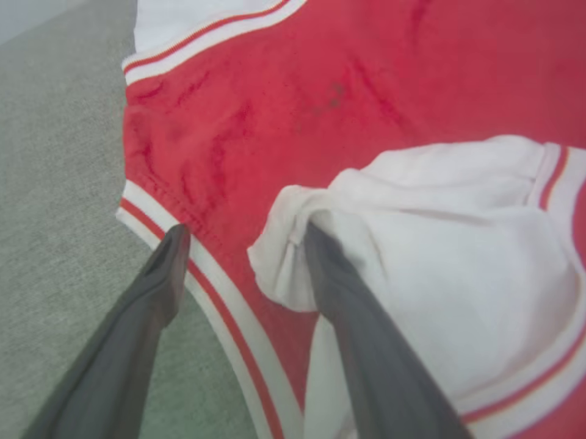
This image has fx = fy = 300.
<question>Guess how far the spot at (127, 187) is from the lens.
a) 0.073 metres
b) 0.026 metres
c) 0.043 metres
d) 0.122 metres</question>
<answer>d</answer>
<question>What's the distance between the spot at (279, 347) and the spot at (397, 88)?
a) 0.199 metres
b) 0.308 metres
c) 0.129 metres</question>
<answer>c</answer>
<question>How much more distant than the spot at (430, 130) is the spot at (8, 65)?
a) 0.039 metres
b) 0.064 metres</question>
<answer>a</answer>
